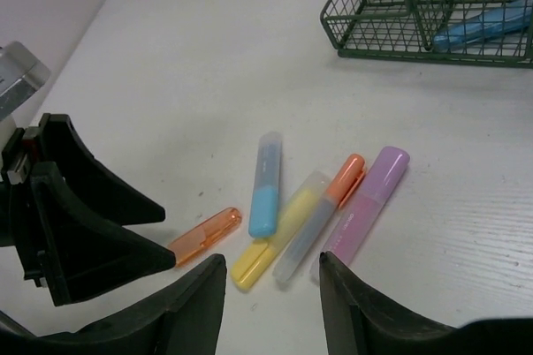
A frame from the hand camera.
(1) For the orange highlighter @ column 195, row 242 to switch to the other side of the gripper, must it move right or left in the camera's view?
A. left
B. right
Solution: B
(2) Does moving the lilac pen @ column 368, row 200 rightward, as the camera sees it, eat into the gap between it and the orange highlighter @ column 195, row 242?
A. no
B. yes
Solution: A
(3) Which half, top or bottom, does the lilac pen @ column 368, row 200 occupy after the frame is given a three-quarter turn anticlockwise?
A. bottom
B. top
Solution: A
